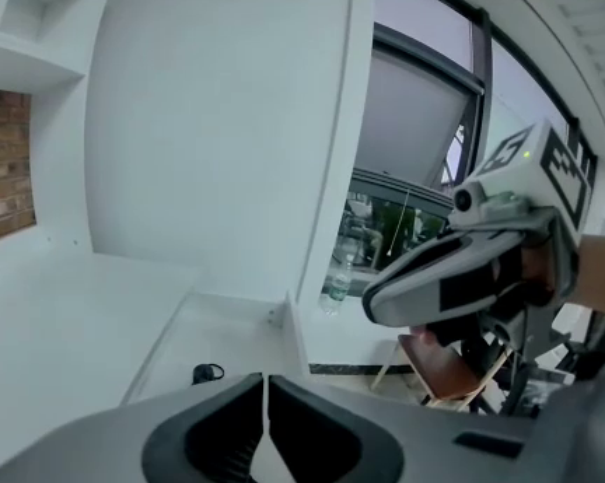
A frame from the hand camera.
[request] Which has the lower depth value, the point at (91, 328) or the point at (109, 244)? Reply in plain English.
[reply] The point at (91, 328), I think.
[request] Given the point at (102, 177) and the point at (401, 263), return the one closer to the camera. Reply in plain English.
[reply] The point at (401, 263), by the look of it.
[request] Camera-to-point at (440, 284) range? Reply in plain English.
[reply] Close to 11.1 centimetres.
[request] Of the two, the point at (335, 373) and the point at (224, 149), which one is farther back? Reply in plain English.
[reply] The point at (335, 373) is more distant.
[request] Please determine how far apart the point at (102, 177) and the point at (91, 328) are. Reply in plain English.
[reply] It's about 76.7 centimetres.
